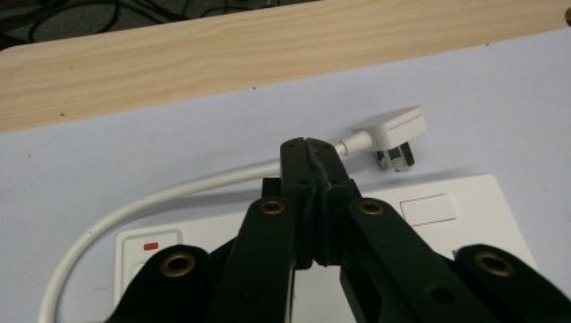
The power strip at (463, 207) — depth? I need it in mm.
About 162mm from the camera.
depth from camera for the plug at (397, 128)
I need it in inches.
The plug at (397, 128) sits about 6.6in away.
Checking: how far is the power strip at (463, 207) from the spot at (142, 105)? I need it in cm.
Roughly 23.1cm in a straight line.
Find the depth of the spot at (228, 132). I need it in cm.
That's 19.9cm.
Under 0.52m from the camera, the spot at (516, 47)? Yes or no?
Yes.
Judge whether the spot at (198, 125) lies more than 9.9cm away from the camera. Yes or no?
Yes.
